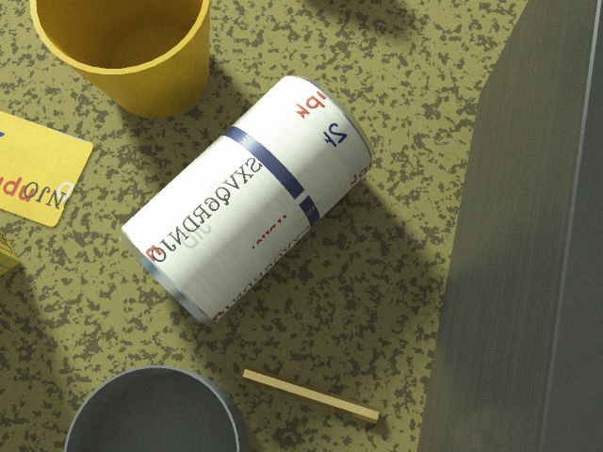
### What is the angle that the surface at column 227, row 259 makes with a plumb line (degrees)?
Approximately 49 degrees

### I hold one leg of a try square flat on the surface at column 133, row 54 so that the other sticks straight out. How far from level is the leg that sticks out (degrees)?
Approximately 90 degrees

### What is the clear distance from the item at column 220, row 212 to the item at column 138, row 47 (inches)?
Approximately 1.4 inches

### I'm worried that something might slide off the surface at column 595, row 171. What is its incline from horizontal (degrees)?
Approximately 0 degrees

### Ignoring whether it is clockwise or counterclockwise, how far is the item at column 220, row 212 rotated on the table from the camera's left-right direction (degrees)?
Approximately 45 degrees

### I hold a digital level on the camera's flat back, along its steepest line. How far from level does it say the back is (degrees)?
Approximately 15 degrees

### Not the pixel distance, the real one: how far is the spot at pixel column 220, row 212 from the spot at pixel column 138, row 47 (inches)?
Approximately 5.9 inches

